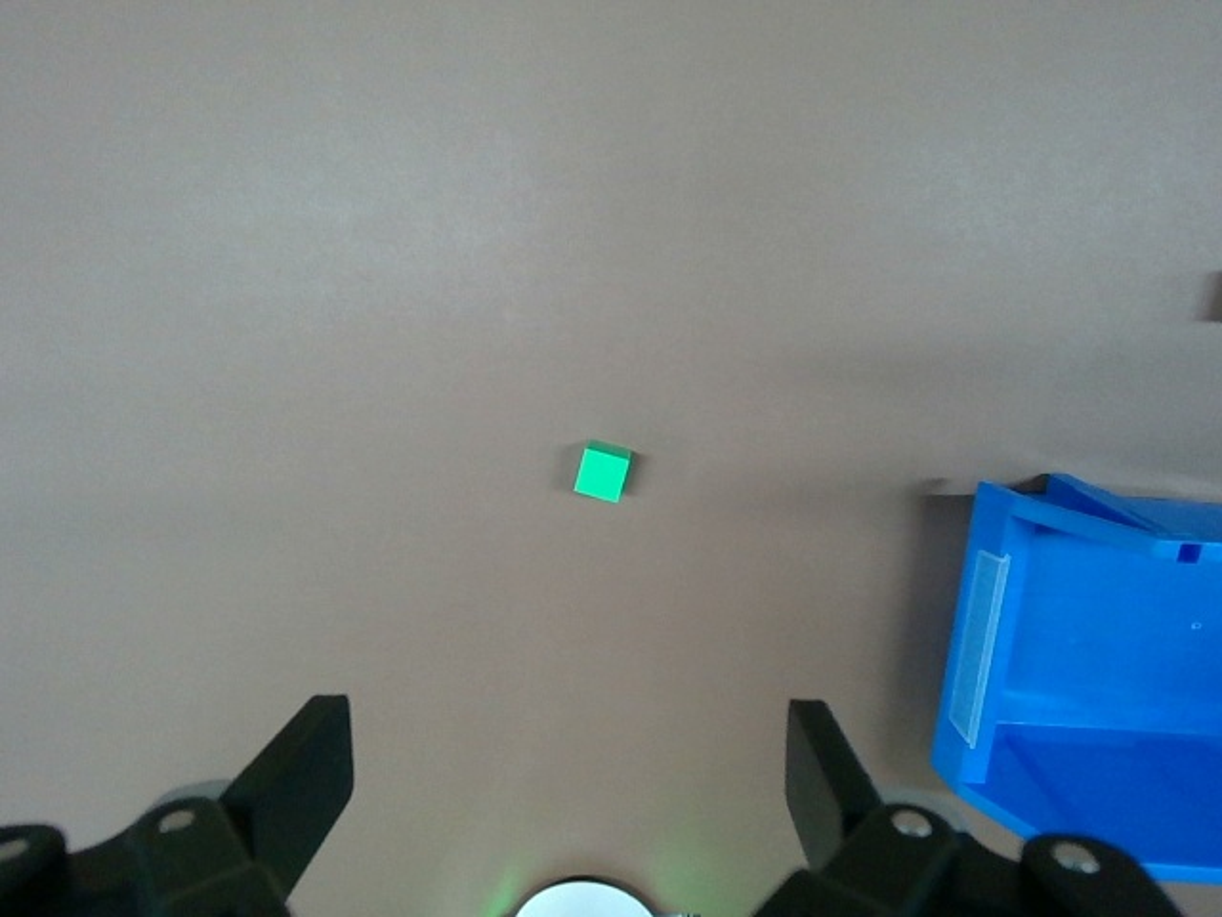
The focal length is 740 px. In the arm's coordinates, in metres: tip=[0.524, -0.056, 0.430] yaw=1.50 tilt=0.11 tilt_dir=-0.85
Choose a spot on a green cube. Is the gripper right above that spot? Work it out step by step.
Green cube: pixel (604, 463)
Spot straight below the gripper: (645, 455)
Gap right in the picture ≈ -0.029 m
Gap up in the picture ≈ -0.001 m
Picture right, in the arm's axes = (cos(yaw), sin(yaw)) = (cos(1.50), sin(1.50)) = (0.071, 0.997)
Picture up, in the arm's axes = (-sin(yaw), cos(yaw)) = (-0.997, 0.071)
Move = gap right × picture right + gap up × picture up = -0.029 × (0.071, 0.997) + (-0.001) × (-0.997, 0.071) = (-0.001, -0.029) m
Goal = tip + move = (0.524, -0.056) + (-0.001, -0.029) = (0.523, -0.085) m
Length of the move = √((-0.001)² + (-0.029)²) = 0.029 m
Lined up (within 0.02 m)? 0.029 ≥ 0.02, so no
